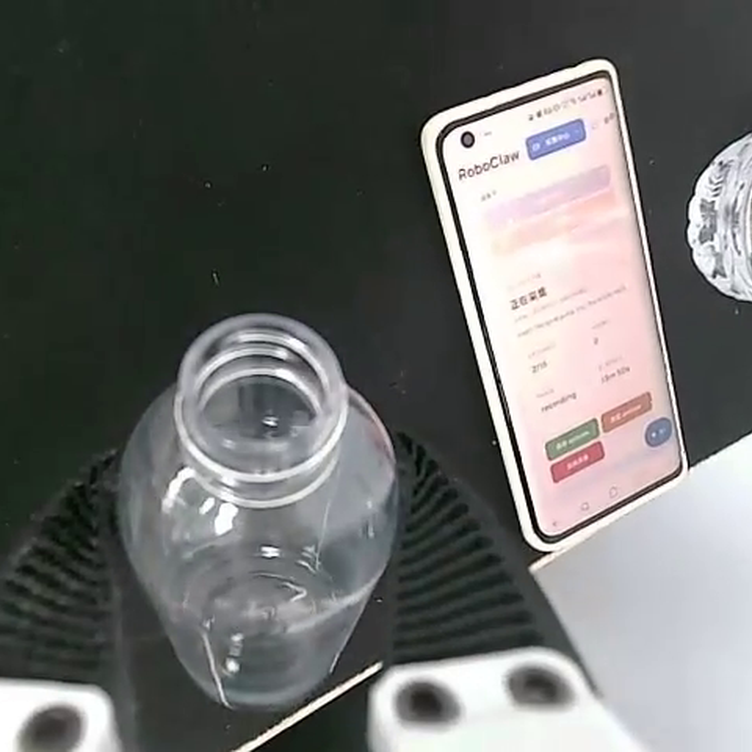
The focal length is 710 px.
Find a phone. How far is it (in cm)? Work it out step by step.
Location: (556, 296)
Edge pixels: (513, 88), (623, 509)
Span in pixels = sqrt((623 - 513)^2 + (509 - 88)^2) = 435 px
Actual span: about 15.8 cm
Depth = focal length * actual span / span in pixels = 710 * 15.8 / 435 = 25.8 cm
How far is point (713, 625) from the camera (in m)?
0.341
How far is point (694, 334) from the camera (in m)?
0.271
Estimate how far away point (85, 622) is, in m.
0.095
